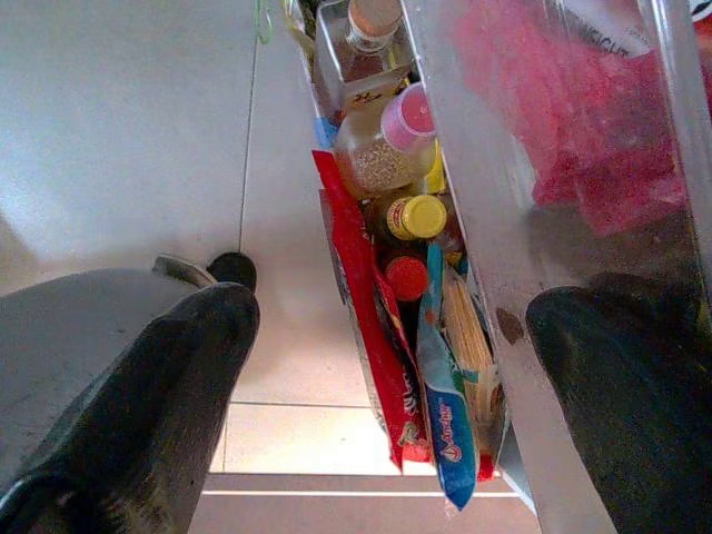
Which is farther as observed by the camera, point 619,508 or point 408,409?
point 408,409

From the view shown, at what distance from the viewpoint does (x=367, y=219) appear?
412 millimetres

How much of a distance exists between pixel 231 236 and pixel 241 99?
7.23 inches

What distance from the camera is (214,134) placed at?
1.970 ft

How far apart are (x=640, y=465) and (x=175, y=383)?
0.223ft

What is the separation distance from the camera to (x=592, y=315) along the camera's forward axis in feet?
0.255

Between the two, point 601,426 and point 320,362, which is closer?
point 601,426

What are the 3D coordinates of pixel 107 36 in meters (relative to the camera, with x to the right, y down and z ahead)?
(-0.311, -0.283, 0.561)

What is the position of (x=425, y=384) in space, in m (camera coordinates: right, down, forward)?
(0.053, 0.094, 0.344)

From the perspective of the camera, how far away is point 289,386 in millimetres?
663

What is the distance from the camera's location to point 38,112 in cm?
56.2

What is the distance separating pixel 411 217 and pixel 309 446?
0.465 meters

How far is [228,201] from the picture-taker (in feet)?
2.015

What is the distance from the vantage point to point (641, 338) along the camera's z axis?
0.225ft

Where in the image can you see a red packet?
(367, 324)

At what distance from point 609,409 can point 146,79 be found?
645mm

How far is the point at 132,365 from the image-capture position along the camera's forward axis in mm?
65

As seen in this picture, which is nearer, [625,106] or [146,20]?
[625,106]
